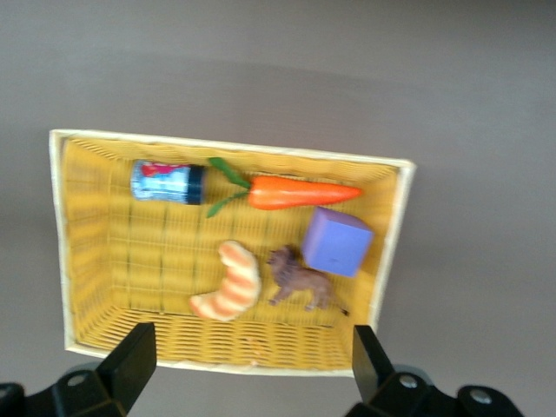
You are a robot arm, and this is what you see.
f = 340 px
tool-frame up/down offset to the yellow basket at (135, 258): 3.9 cm down
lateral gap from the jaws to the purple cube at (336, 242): 7.9 cm to the right
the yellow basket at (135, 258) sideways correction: 18.2 cm to the left
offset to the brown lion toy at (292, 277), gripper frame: 2.9 cm to the right, 5.9 cm down and 26.7 cm forward
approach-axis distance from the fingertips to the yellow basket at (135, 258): 28.9 cm
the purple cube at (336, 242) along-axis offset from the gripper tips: 23.1 cm
